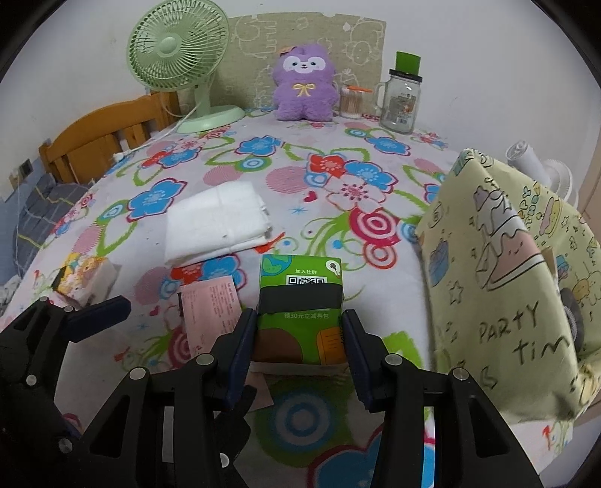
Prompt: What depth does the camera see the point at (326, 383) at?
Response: Roughly 11.9 centimeters.

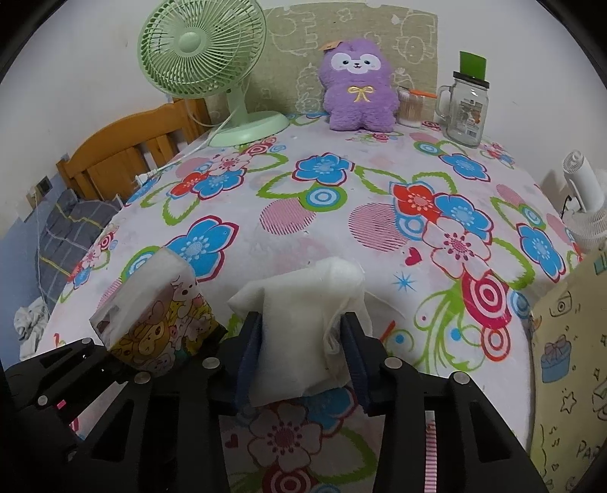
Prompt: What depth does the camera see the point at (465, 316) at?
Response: Roughly 13.3 centimeters.

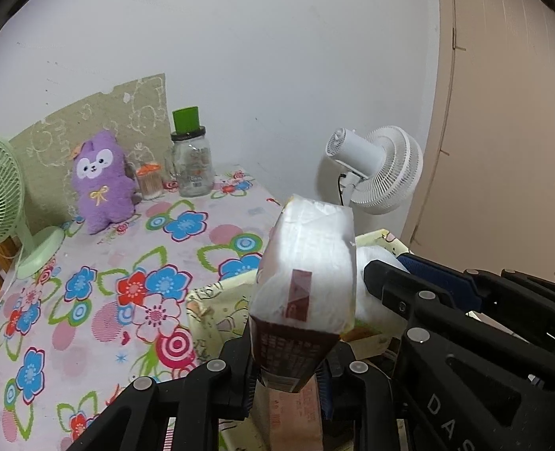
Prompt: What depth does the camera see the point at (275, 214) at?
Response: Roughly 43.4 centimeters.

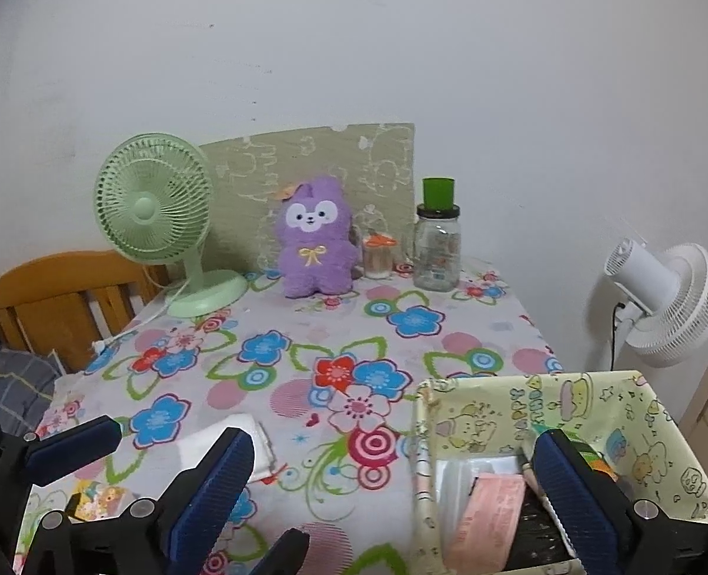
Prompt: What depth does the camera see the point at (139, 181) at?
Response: Roughly 46.2 centimeters.

